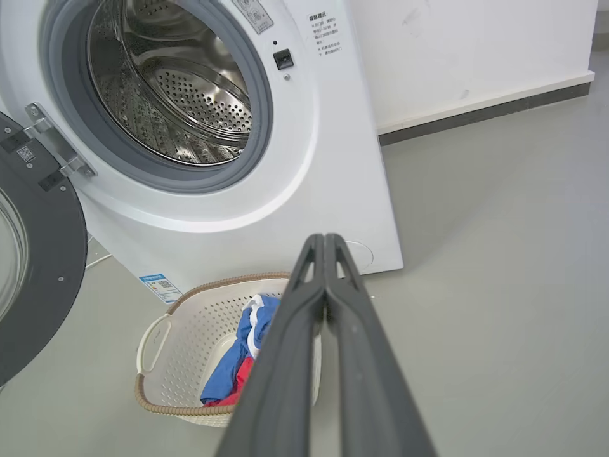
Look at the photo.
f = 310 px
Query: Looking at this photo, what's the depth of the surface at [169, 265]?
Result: 0.712 m
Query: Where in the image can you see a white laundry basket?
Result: [169, 336]
